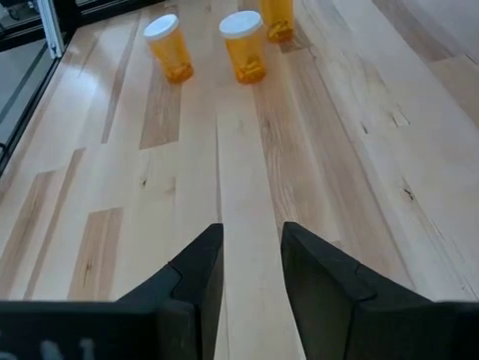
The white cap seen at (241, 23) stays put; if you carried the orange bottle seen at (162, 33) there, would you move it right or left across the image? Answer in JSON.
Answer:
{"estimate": "right"}
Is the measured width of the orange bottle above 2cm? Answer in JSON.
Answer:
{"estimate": true}
